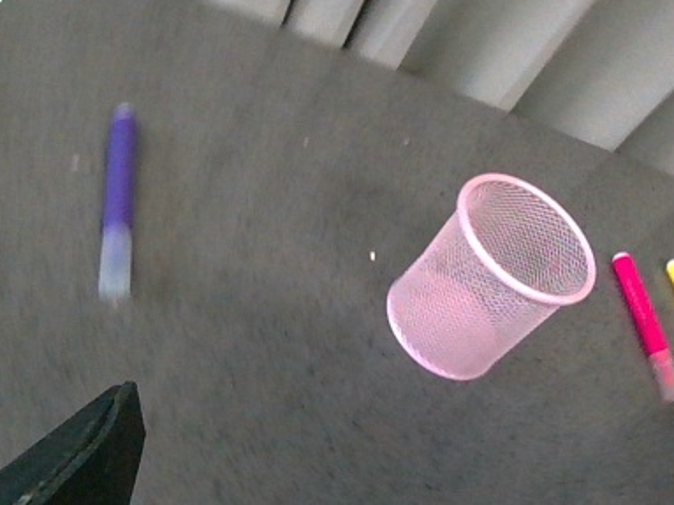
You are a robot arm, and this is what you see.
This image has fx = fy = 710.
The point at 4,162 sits 379 mm from the camera.
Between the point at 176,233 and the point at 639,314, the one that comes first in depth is the point at 176,233.
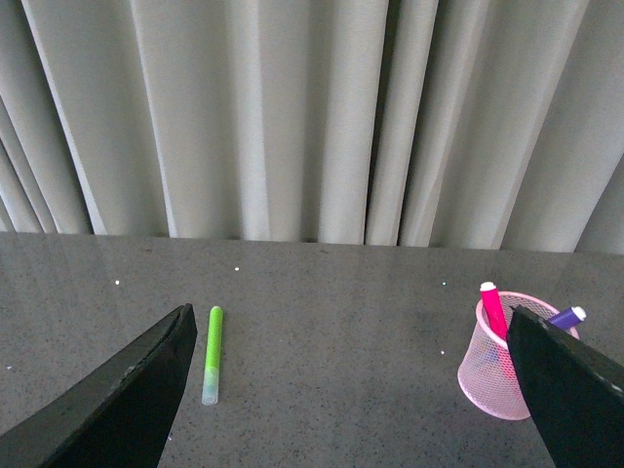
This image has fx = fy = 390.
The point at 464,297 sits 560 mm from the camera.
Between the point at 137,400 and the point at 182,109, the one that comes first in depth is the point at 137,400.
